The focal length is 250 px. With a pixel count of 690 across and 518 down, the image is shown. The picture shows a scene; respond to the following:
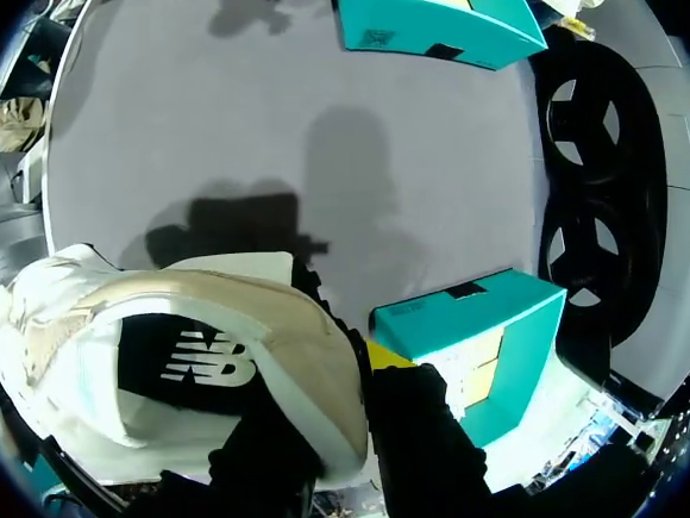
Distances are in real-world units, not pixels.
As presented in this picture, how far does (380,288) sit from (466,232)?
0.568 ft

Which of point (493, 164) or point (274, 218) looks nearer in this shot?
point (274, 218)

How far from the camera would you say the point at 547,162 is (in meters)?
1.257

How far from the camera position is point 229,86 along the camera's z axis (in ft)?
0.858

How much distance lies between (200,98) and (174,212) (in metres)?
0.167

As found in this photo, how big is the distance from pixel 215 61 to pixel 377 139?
273 millimetres

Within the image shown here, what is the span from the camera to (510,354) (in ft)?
1.408

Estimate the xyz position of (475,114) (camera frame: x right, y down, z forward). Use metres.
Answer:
(0.221, -0.242, 0.335)

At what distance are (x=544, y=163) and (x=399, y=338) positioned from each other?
179.4 cm

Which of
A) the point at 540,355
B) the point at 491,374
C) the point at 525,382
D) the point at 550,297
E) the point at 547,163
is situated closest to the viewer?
the point at 550,297

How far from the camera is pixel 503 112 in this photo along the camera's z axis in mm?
343

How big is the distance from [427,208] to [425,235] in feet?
0.131

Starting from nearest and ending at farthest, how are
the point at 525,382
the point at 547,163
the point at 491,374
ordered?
the point at 525,382 → the point at 491,374 → the point at 547,163

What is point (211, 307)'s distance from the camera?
0.235 ft

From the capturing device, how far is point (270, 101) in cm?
28.0

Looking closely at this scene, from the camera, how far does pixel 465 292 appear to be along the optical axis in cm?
36.9

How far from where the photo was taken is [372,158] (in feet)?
1.070

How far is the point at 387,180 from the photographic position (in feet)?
1.106

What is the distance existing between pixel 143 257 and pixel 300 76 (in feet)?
1.148

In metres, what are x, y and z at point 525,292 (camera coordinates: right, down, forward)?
(0.282, 0.055, 0.321)

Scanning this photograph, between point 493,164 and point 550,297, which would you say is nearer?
point 550,297

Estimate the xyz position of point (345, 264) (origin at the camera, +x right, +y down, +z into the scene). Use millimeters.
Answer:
(1, 8, 356)

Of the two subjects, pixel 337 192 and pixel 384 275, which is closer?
pixel 337 192
